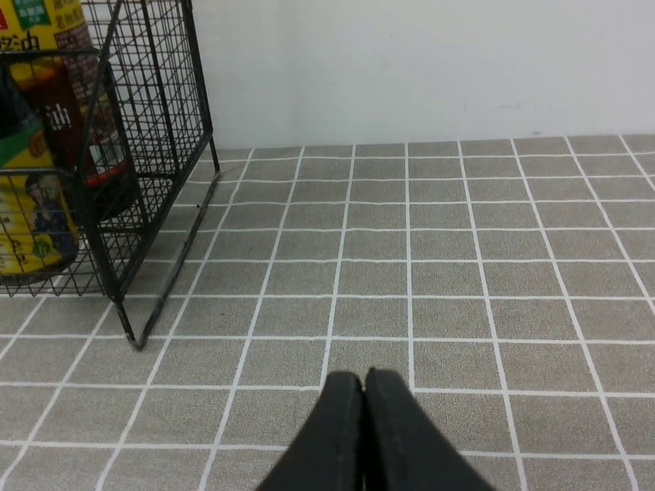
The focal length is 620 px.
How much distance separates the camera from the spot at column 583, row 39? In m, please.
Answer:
0.529 m.
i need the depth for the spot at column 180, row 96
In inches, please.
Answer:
19.6 in.
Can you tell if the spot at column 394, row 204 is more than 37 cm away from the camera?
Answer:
Yes.
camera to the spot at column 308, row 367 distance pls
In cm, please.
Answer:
35.1 cm.
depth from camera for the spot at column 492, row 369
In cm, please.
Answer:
34.0 cm.
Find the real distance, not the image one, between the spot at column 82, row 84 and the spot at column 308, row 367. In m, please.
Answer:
0.213 m.
